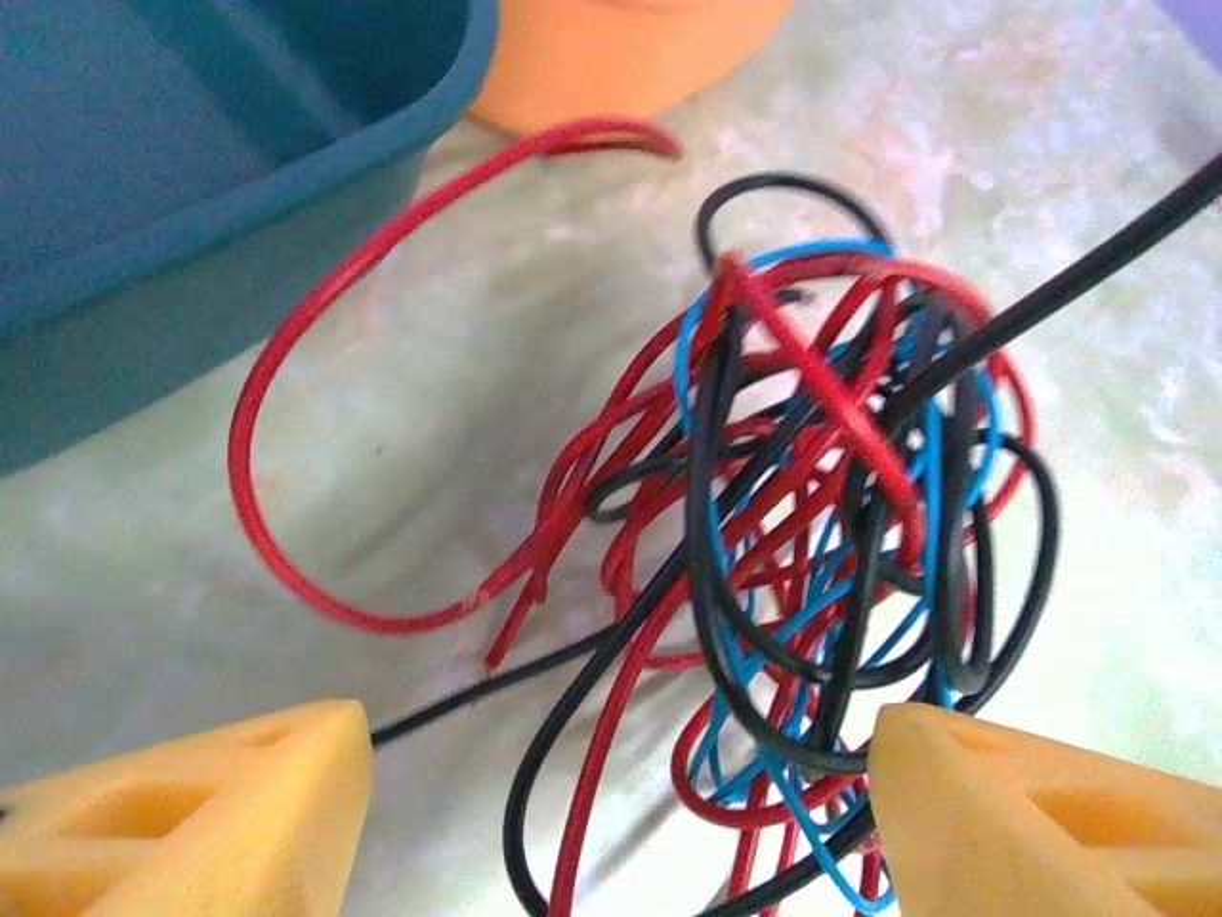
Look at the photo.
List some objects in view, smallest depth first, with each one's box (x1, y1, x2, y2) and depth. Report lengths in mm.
black cable: [370, 627, 611, 749], 159 mm
blue plastic bin: [0, 0, 496, 474], 171 mm
orange container: [472, 0, 794, 136], 181 mm
red cable: [227, 118, 682, 634], 212 mm

